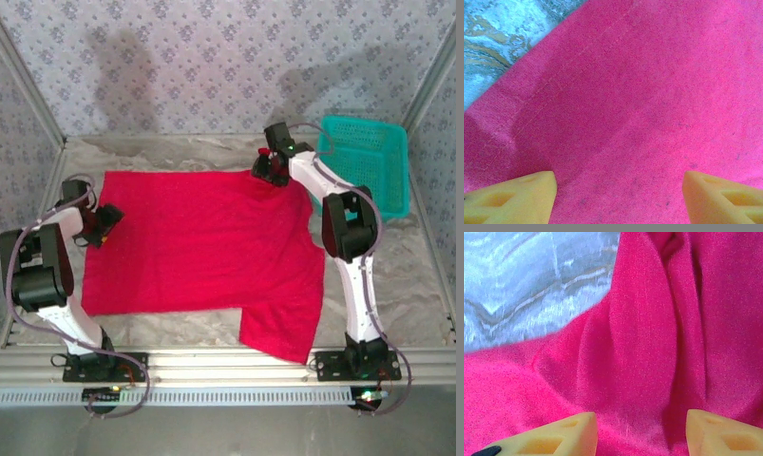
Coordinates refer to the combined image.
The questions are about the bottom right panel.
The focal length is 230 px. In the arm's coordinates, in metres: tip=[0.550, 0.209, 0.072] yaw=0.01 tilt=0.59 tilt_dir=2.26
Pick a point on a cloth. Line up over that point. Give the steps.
Cloth: pixel (644, 342)
Going straight down, the gripper lands at: (667, 398)
Offset right in the picture ≈ -0.012 m
Offset up in the picture ≈ 0.032 m
Picture right, in the arm's axes = (cos(yaw), sin(yaw)) = (cos(0.01), sin(0.01)) = (1.000, 0.010)
Picture up, in the arm's axes = (-sin(yaw), cos(yaw)) = (-0.010, 1.000)
Move = offset right · picture right + offset up · picture up = -0.012 · (1.000, 0.010) + 0.032 · (-0.010, 1.000) = (-0.012, 0.032) m
Target = tip + move = (0.550, 0.209) + (-0.012, 0.032) = (0.538, 0.241) m
Length of the move = √((-0.012)² + 0.032²) = 0.034 m
Lined up to begin with (within 0.02 m)? 0.034 ≥ 0.02, so no
